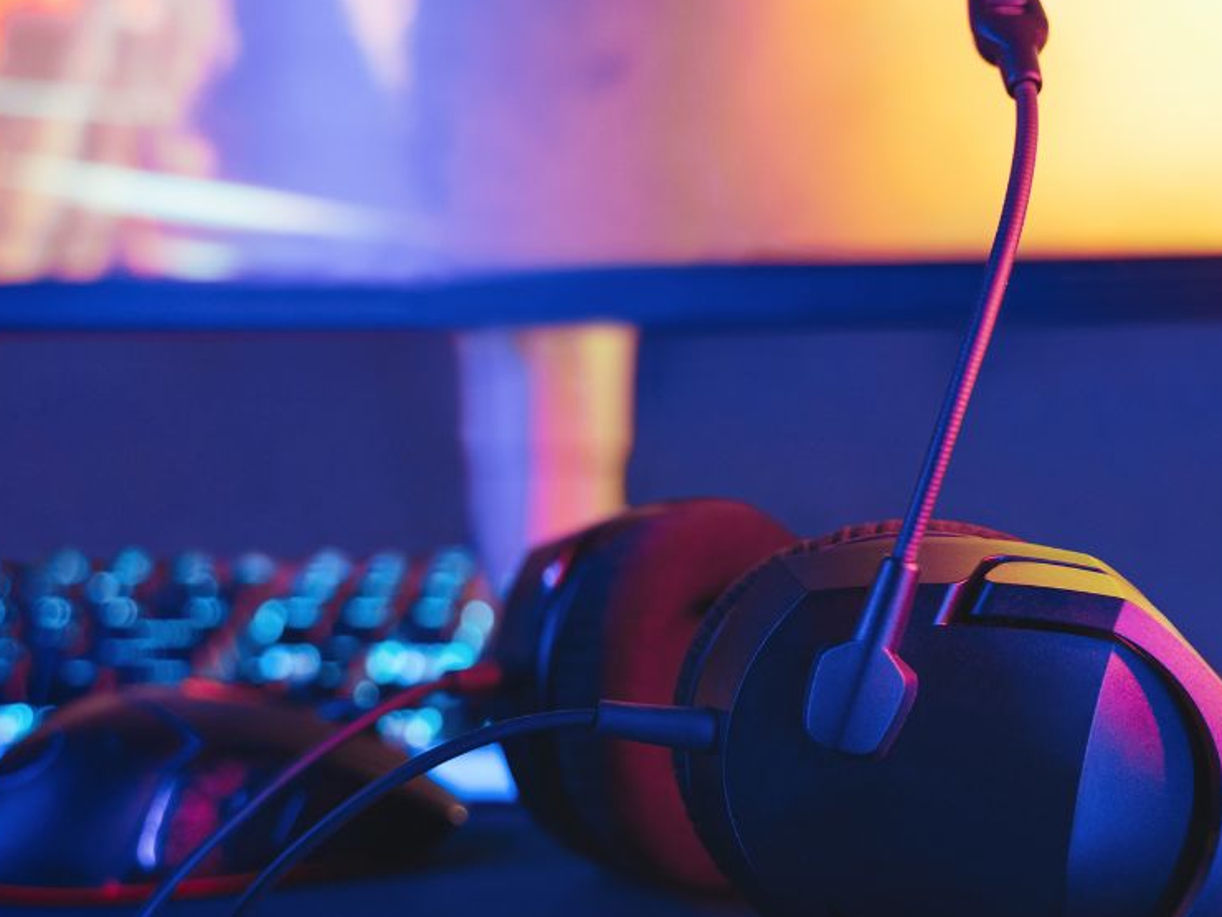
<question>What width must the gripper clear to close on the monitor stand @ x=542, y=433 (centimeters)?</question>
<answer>approx. 5.9 centimeters</answer>
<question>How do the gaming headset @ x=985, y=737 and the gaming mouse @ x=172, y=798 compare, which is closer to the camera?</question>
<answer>the gaming headset</answer>
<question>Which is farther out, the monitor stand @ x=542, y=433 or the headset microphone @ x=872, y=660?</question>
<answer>the monitor stand</answer>
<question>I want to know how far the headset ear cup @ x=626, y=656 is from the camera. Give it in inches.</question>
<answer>approx. 20.7 inches</answer>
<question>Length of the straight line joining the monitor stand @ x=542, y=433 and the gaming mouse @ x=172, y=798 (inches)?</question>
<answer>approx. 11.3 inches</answer>
